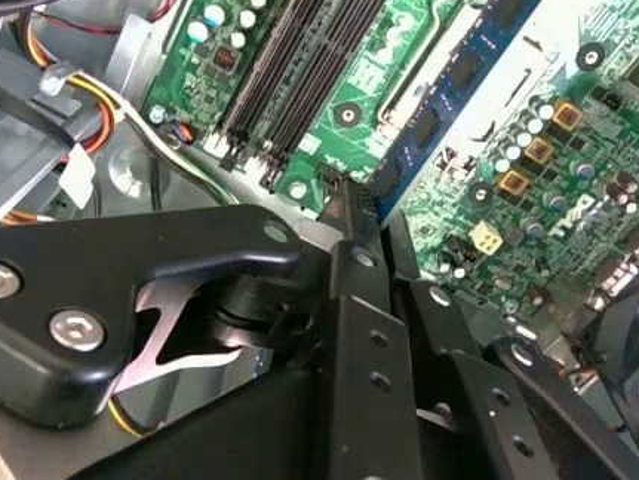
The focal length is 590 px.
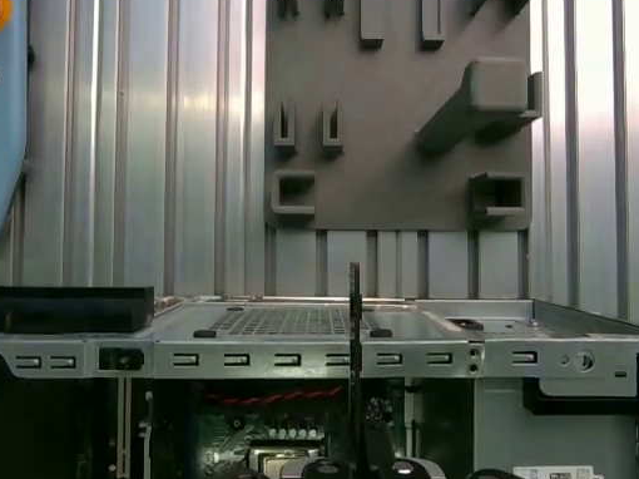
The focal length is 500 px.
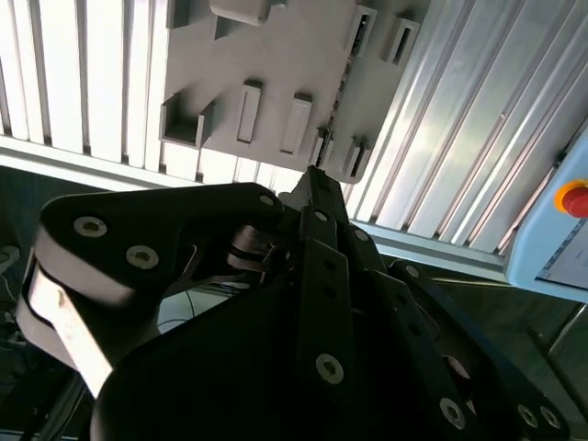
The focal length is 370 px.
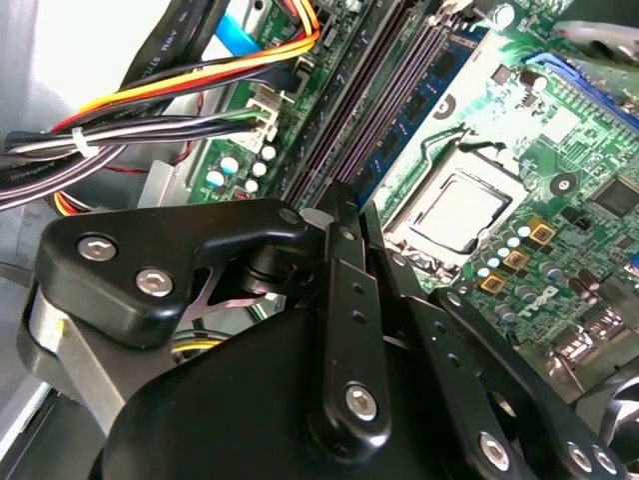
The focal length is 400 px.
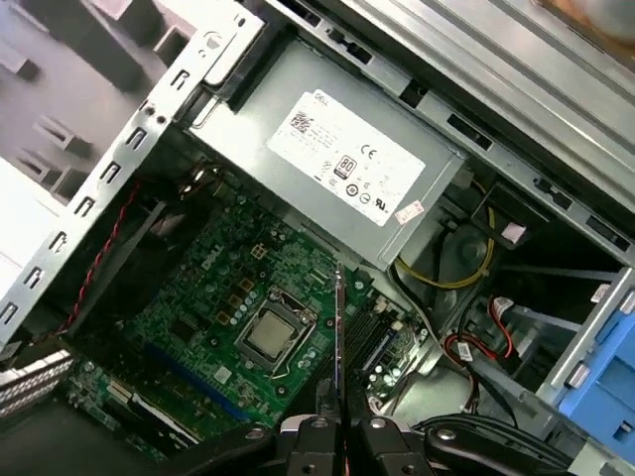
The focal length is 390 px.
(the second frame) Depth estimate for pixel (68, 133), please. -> Around 38.7 cm.
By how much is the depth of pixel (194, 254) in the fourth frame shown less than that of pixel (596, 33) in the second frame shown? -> 30.5 cm.
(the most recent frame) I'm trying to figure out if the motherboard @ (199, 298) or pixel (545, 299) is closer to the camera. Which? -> Pixel (545, 299).
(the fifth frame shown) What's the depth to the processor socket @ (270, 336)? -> Around 34.9 cm.
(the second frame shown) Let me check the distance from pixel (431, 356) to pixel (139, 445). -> Around 19.4 cm.
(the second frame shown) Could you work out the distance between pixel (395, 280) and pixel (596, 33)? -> Around 25.7 cm.
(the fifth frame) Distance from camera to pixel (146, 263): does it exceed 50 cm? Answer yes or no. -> No.
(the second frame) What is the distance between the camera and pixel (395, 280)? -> Around 38.7 cm.
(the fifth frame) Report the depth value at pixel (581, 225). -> Around 20.7 cm.
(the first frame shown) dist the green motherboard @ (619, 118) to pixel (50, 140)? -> Around 23.6 cm.
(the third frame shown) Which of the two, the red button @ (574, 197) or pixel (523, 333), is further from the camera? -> Pixel (523, 333).
